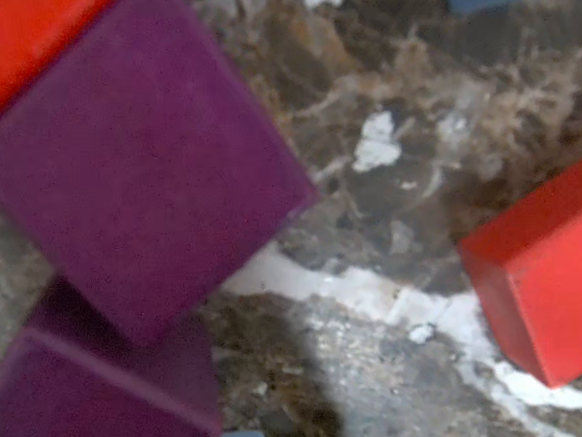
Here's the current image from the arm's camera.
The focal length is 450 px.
Is the width of the purple cube @ (139, 165) above 0.7 inches?
A) No B) Yes
B
